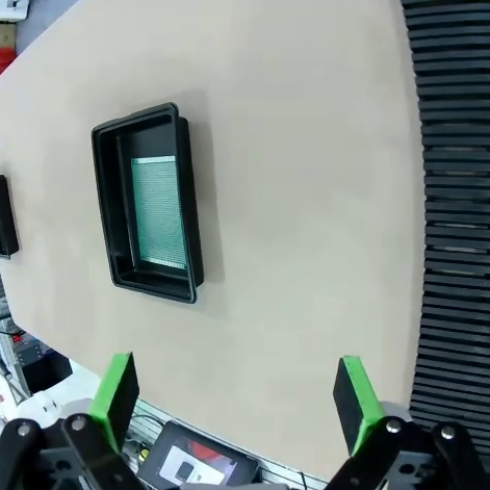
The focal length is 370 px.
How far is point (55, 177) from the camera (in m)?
0.528
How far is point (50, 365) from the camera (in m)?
2.471
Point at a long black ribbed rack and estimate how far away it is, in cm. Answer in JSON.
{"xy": [488, 57], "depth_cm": 15.9}
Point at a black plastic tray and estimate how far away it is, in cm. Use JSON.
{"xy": [144, 172], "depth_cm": 39.6}
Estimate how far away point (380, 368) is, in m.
0.283
